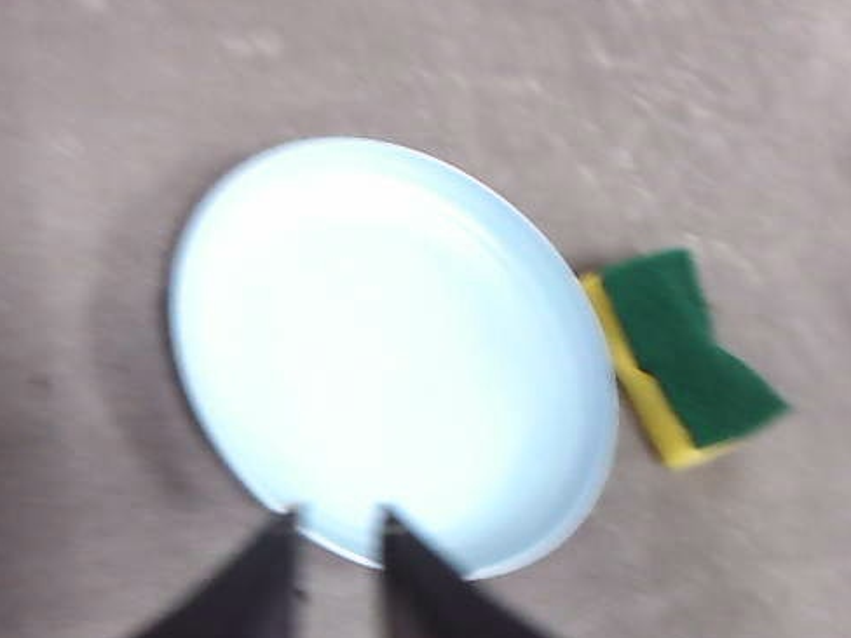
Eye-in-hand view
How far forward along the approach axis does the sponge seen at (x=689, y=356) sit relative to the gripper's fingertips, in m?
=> 0.255 m
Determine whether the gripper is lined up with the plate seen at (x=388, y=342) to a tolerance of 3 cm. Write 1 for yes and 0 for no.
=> 0
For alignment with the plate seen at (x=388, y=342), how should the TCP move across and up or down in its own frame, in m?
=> 0.021 m right, then 0.040 m down
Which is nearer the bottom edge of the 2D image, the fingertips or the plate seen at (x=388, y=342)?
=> the fingertips
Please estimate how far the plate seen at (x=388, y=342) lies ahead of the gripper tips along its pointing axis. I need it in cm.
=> 22.8 cm
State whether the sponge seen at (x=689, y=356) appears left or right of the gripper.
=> right
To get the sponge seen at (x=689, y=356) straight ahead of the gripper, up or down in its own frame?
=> down
